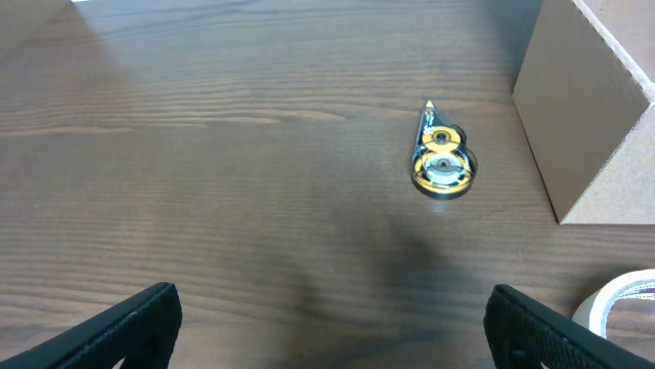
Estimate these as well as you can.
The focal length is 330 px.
Question: If this photo were printed on thin paper and viewed from the printed side, on which side would the tape roll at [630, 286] be: left or right?
Answer: right

Question: Tapping the tape roll on its left side as the camera sees it: will that move the tape roll away from the black correction-tape dispenser?
Answer: yes

Question: Subtracting the camera distance of the tape roll from that of the black correction-tape dispenser, is the result negative or positive?
Answer: positive

Question: Ranking the objects by how close they appear to the image's bottom edge, closest first, does the tape roll rank above the black correction-tape dispenser?
Answer: yes

Question: Suppose the picture is rotated 360 degrees. Which side of the gripper would the black correction-tape dispenser then be on, left or right?
Answer: right

